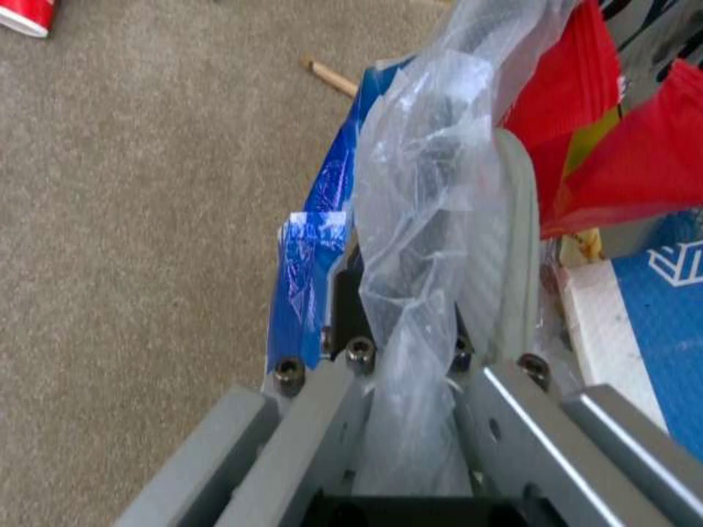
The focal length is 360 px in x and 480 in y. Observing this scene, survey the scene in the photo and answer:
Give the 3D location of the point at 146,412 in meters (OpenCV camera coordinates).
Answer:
(-0.182, 0.099, 0.319)

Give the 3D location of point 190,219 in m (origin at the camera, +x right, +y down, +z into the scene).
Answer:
(-0.170, -0.037, 0.382)

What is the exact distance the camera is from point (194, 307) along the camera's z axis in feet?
1.162

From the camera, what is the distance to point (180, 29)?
0.457 metres

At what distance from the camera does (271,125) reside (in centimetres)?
43.1

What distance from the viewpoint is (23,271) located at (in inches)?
13.40

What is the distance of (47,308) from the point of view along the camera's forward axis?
333mm

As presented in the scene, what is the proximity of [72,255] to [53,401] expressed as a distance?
0.349 ft

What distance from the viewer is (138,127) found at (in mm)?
407

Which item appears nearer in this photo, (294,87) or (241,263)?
(241,263)

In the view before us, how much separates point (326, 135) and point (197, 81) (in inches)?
6.52

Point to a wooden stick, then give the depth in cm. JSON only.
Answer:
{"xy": [334, 74], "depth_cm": 45.6}

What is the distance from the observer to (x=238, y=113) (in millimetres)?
430

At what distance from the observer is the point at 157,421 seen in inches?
12.53

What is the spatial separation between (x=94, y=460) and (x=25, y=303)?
13.3cm

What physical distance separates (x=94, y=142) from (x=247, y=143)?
6.45 inches

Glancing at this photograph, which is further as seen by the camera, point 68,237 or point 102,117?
point 102,117

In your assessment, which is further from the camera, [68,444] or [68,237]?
[68,237]

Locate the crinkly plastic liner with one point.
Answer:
(417, 219)
